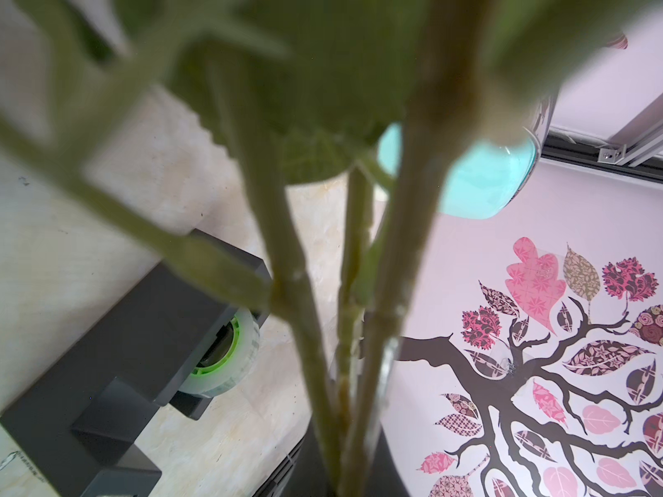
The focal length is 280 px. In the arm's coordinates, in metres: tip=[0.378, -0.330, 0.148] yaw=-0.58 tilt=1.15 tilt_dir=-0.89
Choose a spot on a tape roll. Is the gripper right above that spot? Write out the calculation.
Tape roll: at (224, 366)
Spot straight below the gripper: (99, 268)
Error right in the image ≈ 0.000 m
Error up in the image ≈ -0.040 m
Image right, in the arm's axes = (cos(yaw), sin(yaw)) = (cos(-0.58), sin(-0.58)) = (0.836, -0.548)
Image up, in the arm's axes = (-sin(yaw), cos(yaw)) = (0.548, 0.836)
Move = error right * image right + error up * image up = 0.000 * (0.836, -0.548) + (-0.040) * (0.548, 0.836) = (-0.022, -0.033) m
Goal = tip + move = (0.378, -0.330) + (-0.022, -0.033) = (0.356, -0.363) m
Length of the move = sqrt((-0.022)^2 + (-0.033)^2) = 0.040 m
Lined up (within 0.02 m)? 0.040 >= 0.02, so no
